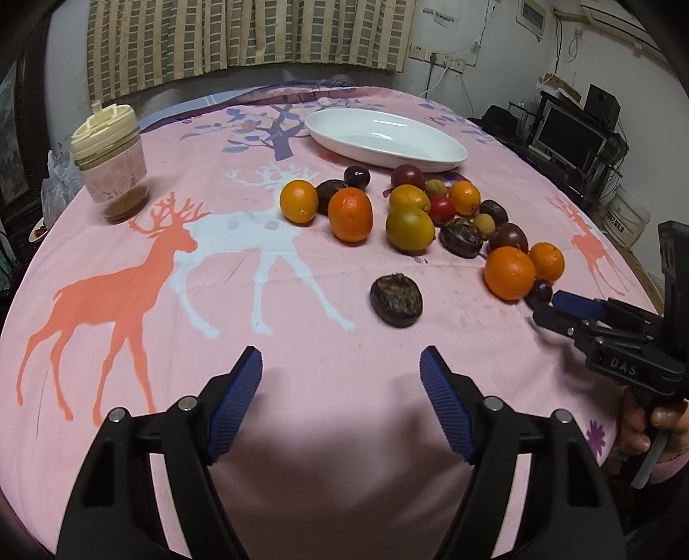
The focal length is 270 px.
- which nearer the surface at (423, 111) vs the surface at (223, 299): the surface at (223, 299)
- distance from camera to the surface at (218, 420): 6.6cm
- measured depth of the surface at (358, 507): 9.4cm
